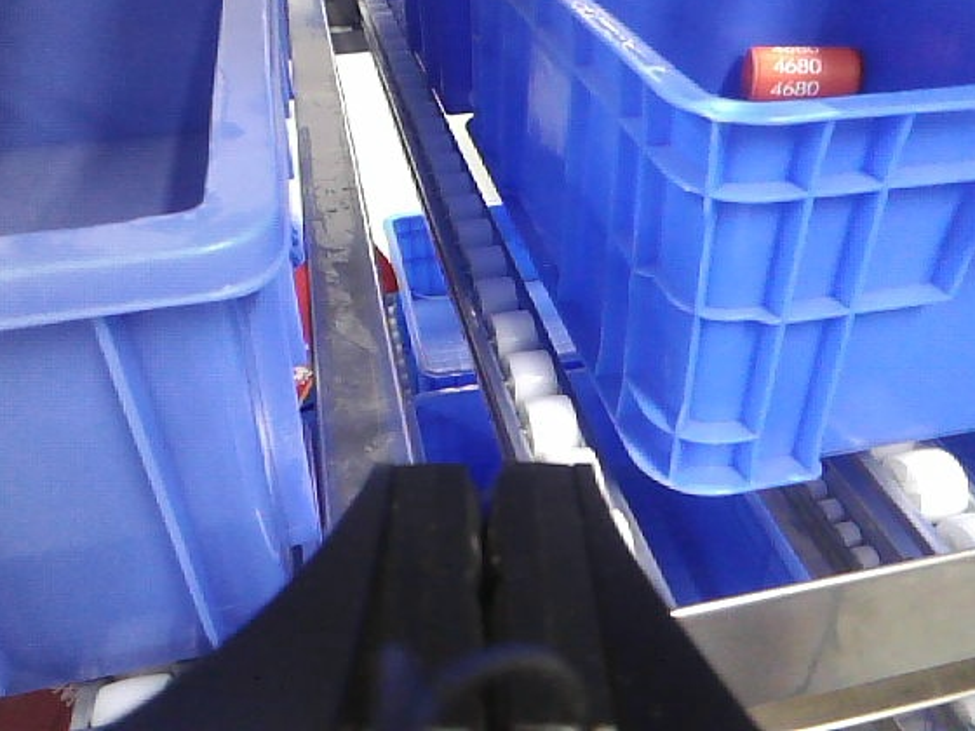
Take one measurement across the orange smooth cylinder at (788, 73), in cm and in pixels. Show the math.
True size ≈ 8.9 cm
Edges: (742, 73), (860, 73)
Size in pixels = 860 - 742 = 118 px
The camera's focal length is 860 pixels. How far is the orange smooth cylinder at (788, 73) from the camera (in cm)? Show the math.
Distance = focal length × true size / size in pixels = 860 × 8.9 / 118 = 64.9 cm
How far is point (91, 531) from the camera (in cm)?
23.9
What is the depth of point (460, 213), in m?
0.537
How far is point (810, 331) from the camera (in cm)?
30.7
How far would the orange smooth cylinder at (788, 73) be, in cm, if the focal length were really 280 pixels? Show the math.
Distance = focal length × true size / size in pixels = 280 × 8.9 / 118 = 21.1 cm
